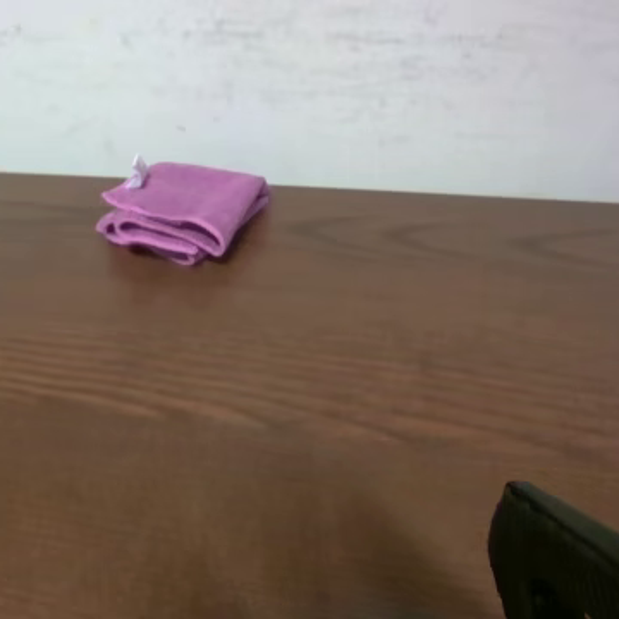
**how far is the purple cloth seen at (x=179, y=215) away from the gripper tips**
37.7 cm

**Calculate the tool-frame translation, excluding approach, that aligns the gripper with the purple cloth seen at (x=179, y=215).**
left by 4.3 cm / down by 5.8 cm

